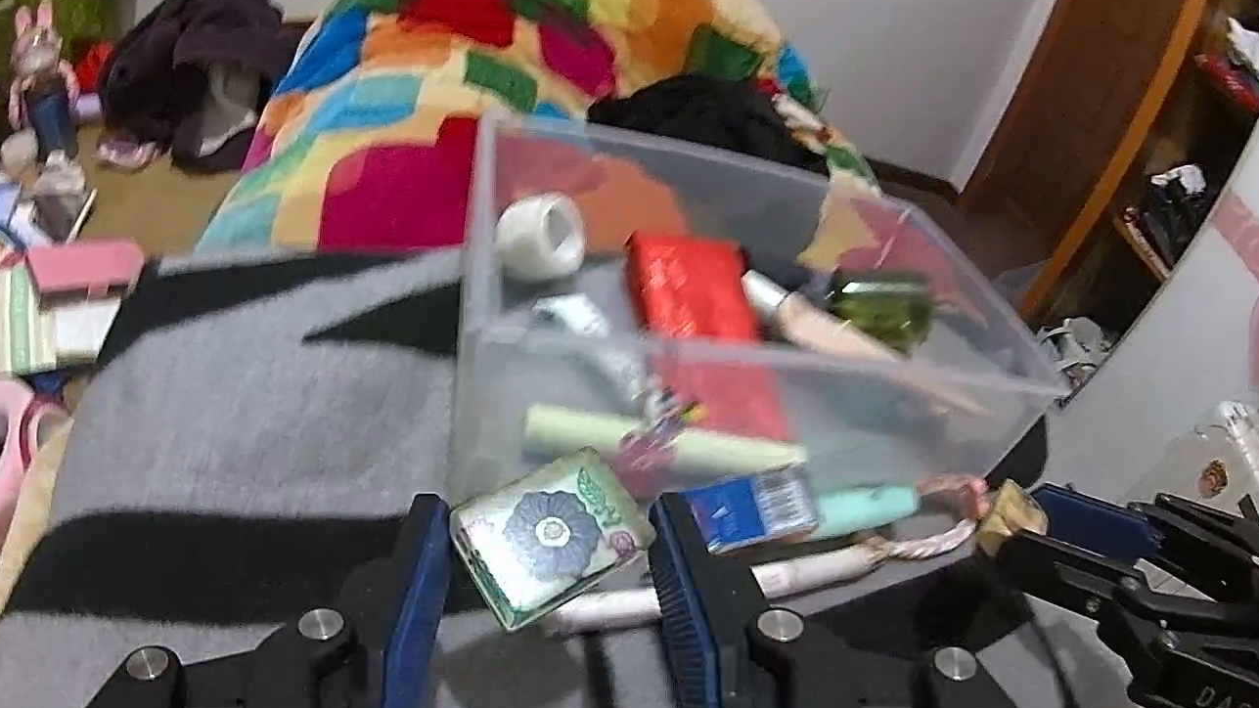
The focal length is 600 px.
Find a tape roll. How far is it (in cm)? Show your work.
Location: (541, 235)
Opposite edges: (540, 195), (540, 287)
Apparent size = 287 − 195 = 92 px
Actual size ≈ 4.3 cm
Depth = focal length × actual size / apparent size = 600 × 4.3 / 92 = 28.0 cm
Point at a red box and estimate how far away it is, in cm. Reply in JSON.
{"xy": [691, 287], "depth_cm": 27.2}
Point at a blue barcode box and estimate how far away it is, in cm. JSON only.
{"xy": [759, 511], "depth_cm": 18.8}
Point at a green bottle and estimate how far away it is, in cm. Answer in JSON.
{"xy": [886, 311], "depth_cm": 27.9}
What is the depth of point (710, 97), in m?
0.733
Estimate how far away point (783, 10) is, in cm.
159.0
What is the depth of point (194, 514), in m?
0.160
